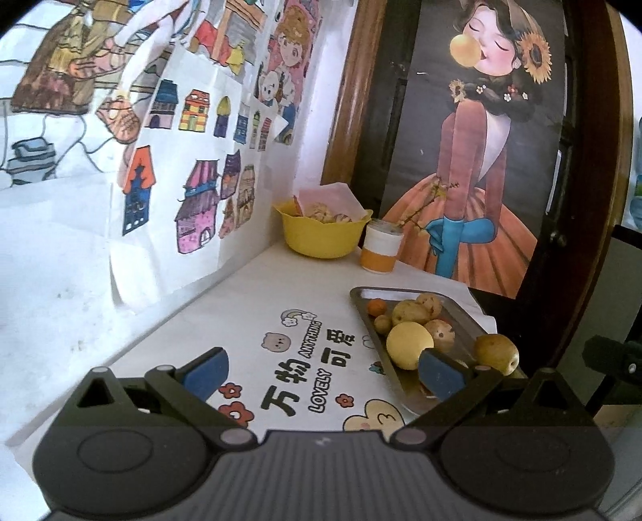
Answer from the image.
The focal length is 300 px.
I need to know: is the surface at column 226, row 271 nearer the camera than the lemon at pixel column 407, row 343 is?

No.

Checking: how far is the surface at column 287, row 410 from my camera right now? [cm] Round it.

Roughly 24 cm.

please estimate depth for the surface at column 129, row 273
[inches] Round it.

Roughly 9 in.

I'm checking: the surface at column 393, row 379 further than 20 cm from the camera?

Yes.

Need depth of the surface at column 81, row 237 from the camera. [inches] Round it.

Roughly 7 in.

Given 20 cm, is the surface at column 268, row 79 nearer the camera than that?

No.

